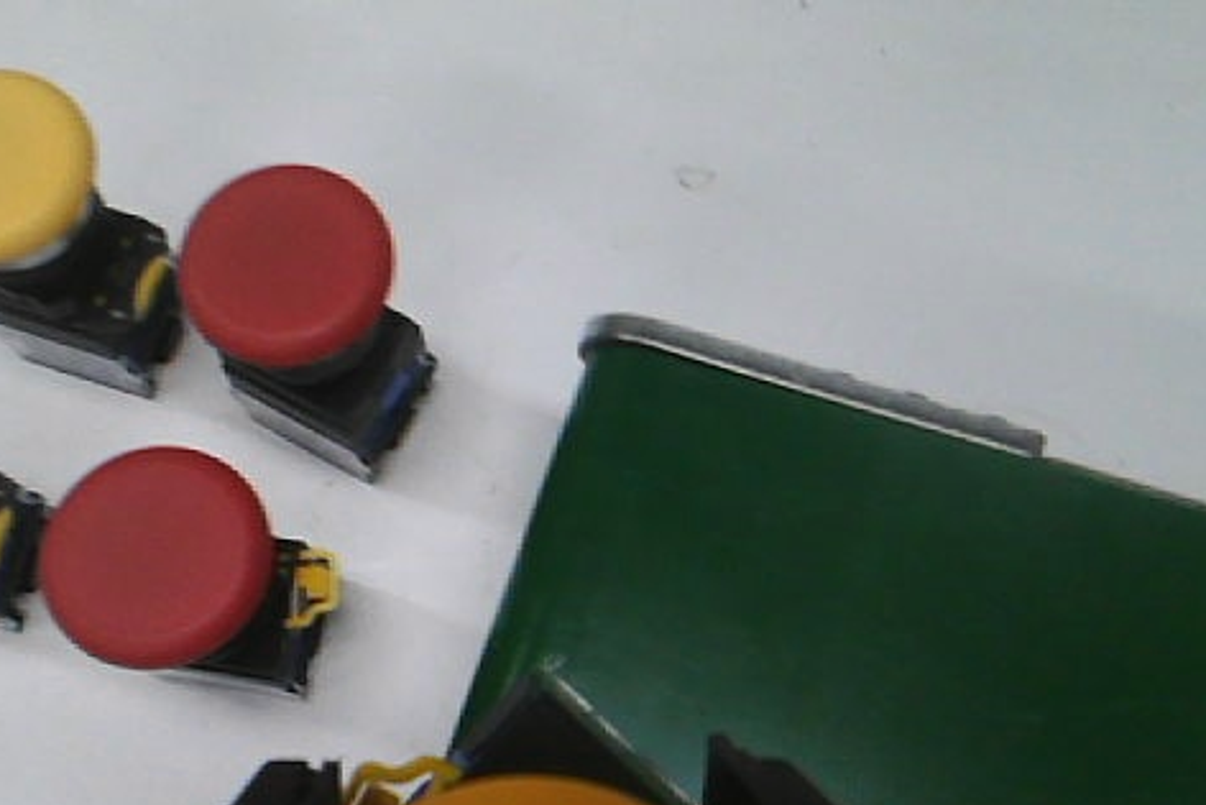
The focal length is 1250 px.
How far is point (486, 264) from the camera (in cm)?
30.0
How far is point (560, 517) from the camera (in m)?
0.216
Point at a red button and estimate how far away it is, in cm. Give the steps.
Position in the image: (154, 555)
Endpoints: (54, 610), (262, 506)
Span in pixels = sqrt((262 - 54)^2 + (610 - 506)^2) = 233 px
Real span: about 3.7 cm
Distance from the camera = focal length * real span / span in pixels = 1250 * 3.7 / 233 = 19.8 cm
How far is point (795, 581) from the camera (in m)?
0.211
